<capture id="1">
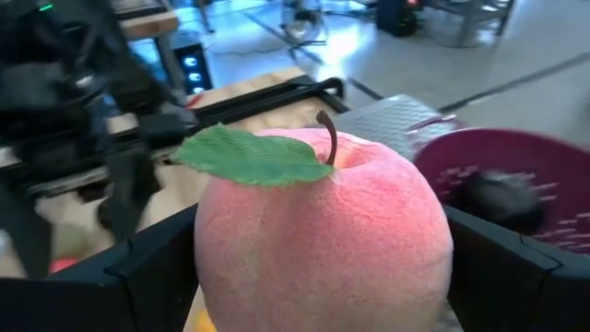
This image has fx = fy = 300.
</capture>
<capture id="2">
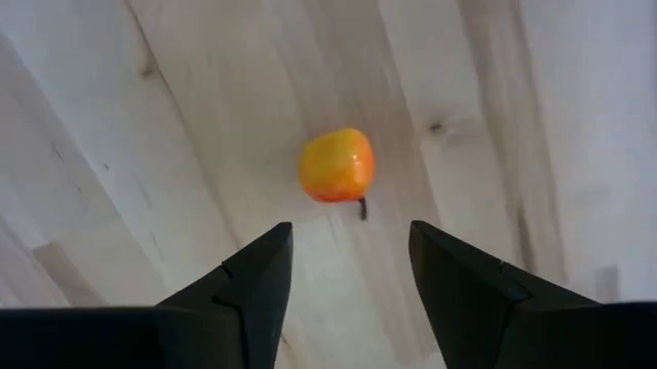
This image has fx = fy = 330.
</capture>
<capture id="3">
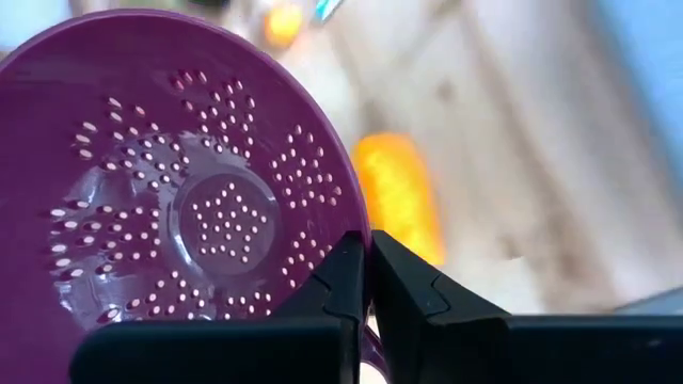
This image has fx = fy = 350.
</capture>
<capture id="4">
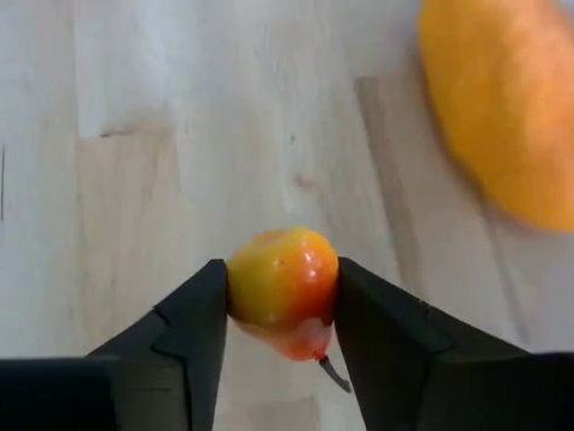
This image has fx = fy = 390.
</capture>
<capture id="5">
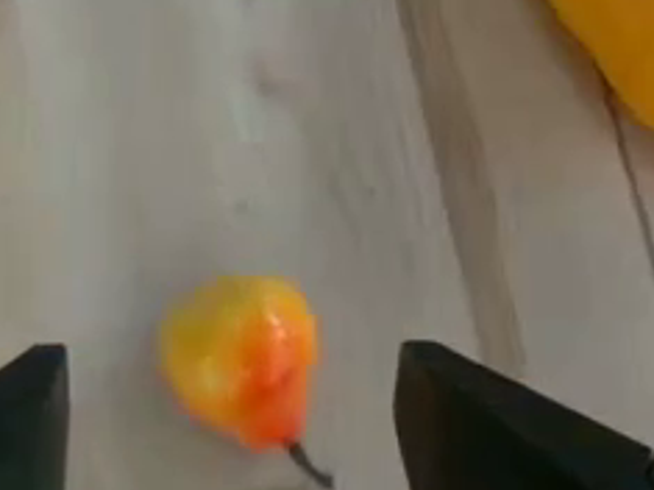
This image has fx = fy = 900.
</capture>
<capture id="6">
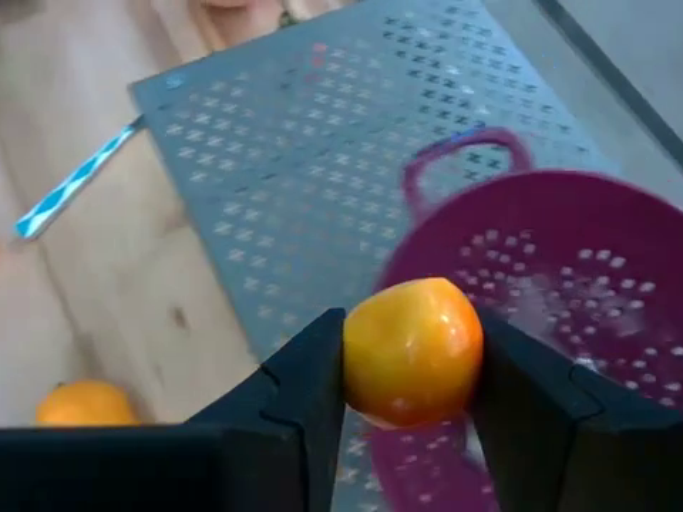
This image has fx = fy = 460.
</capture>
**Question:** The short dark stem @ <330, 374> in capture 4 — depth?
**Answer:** 16 cm

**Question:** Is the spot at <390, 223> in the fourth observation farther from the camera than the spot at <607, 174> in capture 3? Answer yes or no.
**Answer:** no

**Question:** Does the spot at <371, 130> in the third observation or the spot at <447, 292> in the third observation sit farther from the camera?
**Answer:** the spot at <371, 130> in the third observation

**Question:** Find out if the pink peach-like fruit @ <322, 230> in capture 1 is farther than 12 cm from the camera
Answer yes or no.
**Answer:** no

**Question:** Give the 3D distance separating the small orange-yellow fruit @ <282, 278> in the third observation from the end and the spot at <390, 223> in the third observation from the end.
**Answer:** 10 cm

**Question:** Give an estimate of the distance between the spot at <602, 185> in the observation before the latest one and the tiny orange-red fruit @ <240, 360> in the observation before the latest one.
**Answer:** 10 cm

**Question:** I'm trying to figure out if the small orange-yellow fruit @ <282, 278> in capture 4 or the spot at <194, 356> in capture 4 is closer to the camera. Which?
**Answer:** the spot at <194, 356> in capture 4

